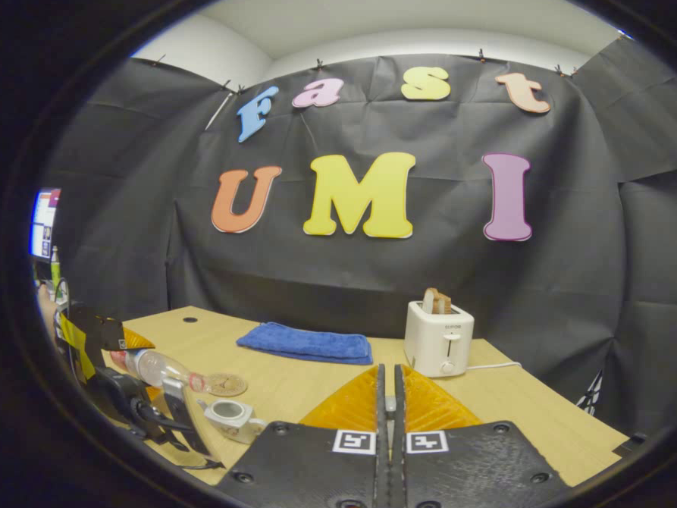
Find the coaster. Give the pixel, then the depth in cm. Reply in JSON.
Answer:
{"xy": [225, 384], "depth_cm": 37.7}

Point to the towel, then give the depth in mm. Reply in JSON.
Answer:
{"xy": [308, 343], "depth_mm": 625}

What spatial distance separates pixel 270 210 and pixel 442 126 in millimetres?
689

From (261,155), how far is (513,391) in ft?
3.929

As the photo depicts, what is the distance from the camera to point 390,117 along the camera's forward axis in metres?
0.749

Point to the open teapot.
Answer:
(233, 418)

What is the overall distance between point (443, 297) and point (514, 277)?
0.806 feet

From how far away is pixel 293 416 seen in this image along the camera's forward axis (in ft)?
1.023

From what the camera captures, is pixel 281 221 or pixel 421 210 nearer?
pixel 421 210

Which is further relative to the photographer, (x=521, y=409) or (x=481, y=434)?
(x=521, y=409)

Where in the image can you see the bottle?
(159,368)

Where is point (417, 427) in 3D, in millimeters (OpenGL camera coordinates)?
(26, -77, -69)

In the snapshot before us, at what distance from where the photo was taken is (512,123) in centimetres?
54.4

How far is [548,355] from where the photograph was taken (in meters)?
0.452

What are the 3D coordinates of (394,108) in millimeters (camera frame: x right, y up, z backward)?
(175, 624, -746)

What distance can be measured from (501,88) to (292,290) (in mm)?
1150

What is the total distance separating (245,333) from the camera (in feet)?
2.308

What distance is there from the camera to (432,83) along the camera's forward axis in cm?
69.9

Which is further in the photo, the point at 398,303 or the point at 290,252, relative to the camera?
the point at 290,252

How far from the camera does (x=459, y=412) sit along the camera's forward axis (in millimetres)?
72

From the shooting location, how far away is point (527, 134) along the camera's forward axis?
20.15 inches
